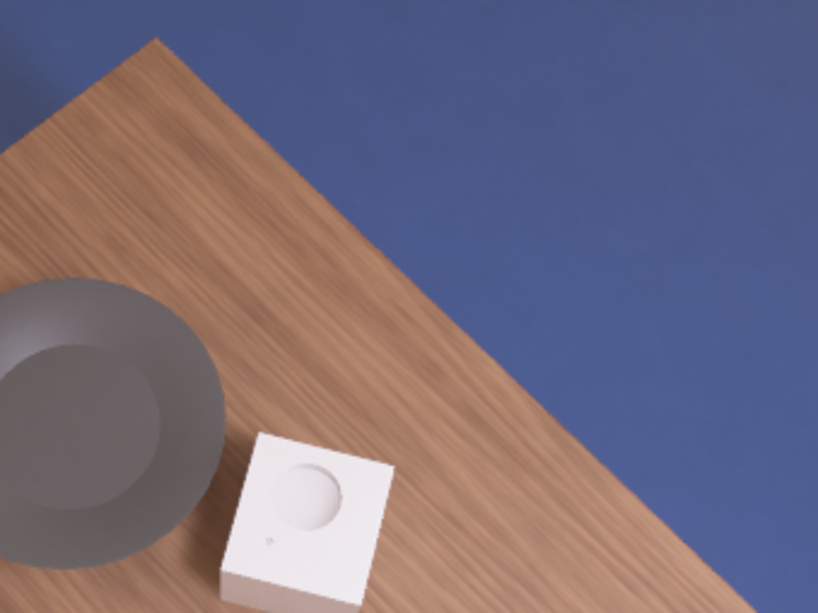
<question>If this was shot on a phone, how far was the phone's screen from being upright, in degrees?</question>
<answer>64</answer>
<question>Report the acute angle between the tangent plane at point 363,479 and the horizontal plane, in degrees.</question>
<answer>0</answer>
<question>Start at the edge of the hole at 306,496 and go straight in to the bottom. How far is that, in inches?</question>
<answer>0.5</answer>
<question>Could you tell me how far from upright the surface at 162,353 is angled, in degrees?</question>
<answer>73</answer>
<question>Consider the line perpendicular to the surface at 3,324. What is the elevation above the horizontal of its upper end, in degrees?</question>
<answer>74</answer>
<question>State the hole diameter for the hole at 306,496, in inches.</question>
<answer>1.8</answer>
